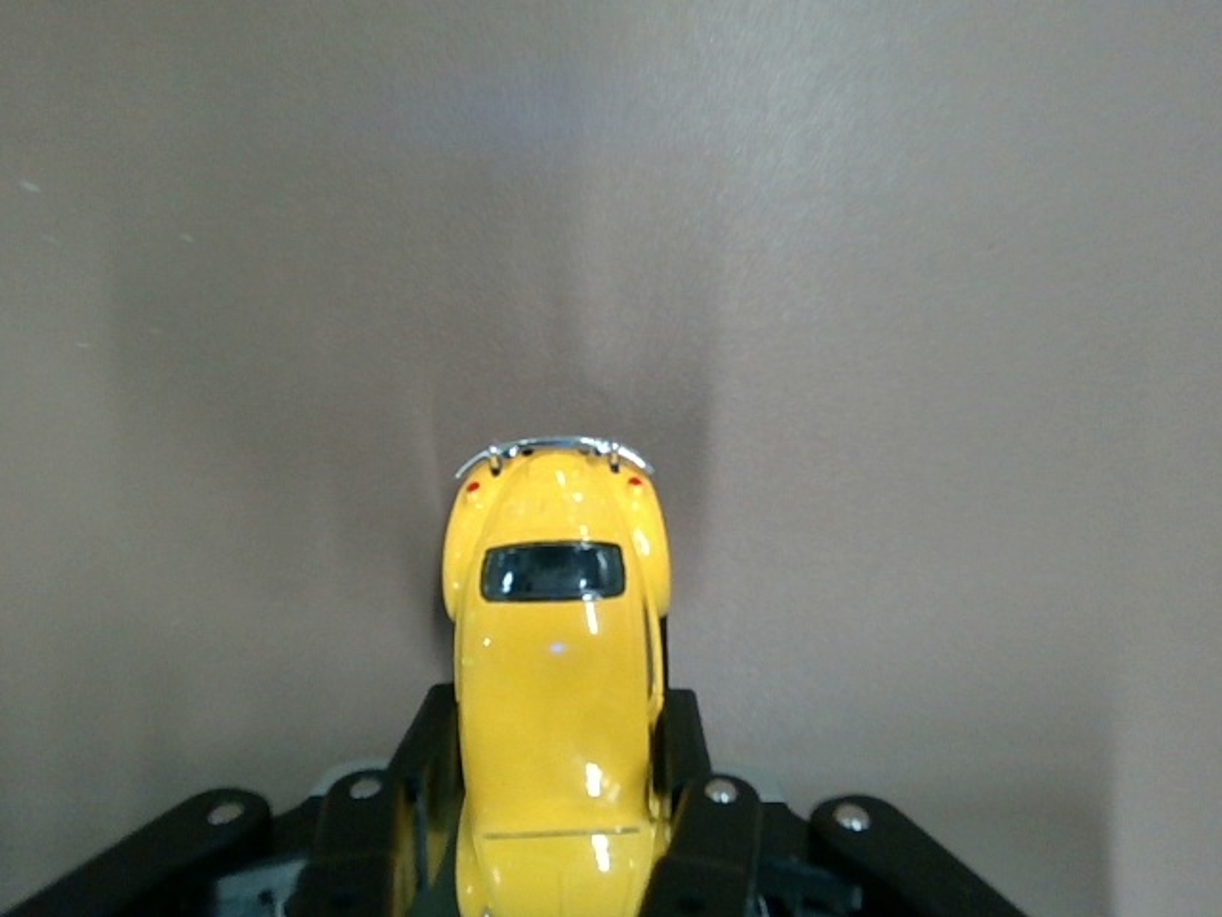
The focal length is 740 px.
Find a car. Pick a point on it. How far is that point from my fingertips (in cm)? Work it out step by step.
Where the fingertips would meet: pixel (567, 730), depth ~ 16.4 cm
Car: pixel (558, 553), depth ~ 13.7 cm
Ahead = object depth - fingertip depth = 13.7 - 16.4 = -2.7 cm
Right of the fingertips ~ 0.0 cm
Down from the fingertips ~ -4.3 cm
Straight-line distance = sqrt(ahead**2 + right**2 + down**2) = sqrt((-2.7)**2 + 0.0**2 + (-4.3)**2) = 5.1 cm
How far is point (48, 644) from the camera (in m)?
0.176
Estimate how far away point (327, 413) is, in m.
0.175
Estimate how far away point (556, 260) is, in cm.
17.4
